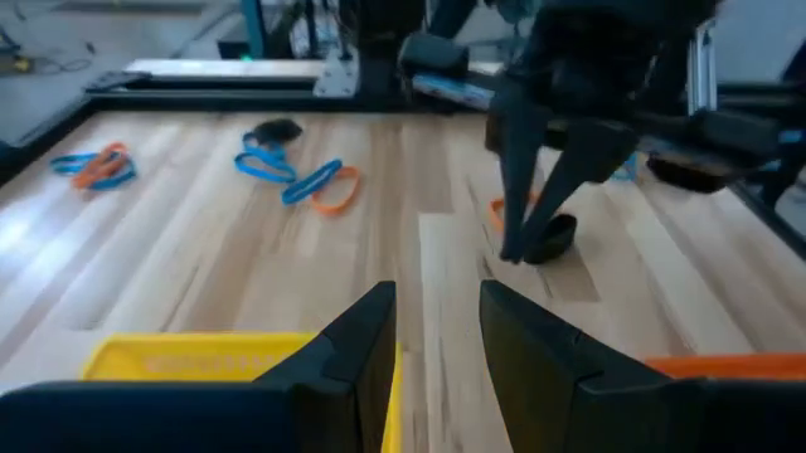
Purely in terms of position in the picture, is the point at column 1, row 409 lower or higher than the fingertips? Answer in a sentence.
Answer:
The point at column 1, row 409 is lower in the picture.
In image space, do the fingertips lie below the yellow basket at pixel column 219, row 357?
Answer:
No.
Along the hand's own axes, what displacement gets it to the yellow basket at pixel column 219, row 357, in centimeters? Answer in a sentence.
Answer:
To bring the fingertips to the yellow basket, the gripper must move 10.7 cm left, 7.9 cm down and 7.9 cm forward.
